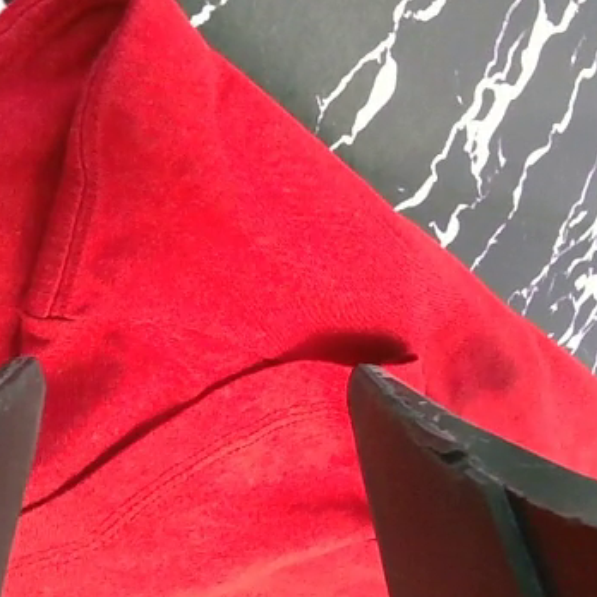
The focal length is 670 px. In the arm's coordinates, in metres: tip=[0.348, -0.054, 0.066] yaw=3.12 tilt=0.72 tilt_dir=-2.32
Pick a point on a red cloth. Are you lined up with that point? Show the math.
Red cloth: at (91, 201)
Spot straight below the gripper: (113, 318)
Error right in the picture ≈ -0.006 m
Error up in the picture ≈ 0.034 m
Picture right, in the arm's axes = (cos(yaw), sin(yaw)) = (cos(3.12), sin(3.12)) = (-1.000, 0.022)
Picture up, in the arm's axes = (-sin(yaw), cos(yaw)) = (-0.022, -1.000)
Move = error right · picture right + error up · picture up = -0.006 · (-1.000, 0.022) + 0.034 · (-0.022, -1.000) = (0.005, -0.034) m
Target = tip + move = (0.348, -0.054) + (0.005, -0.034) = (0.353, -0.088) m
Length of the move = √(0.005² + (-0.034)²) = 0.034 m
Lined up (within 0.02 m)? 0.034 ≥ 0.02, so no
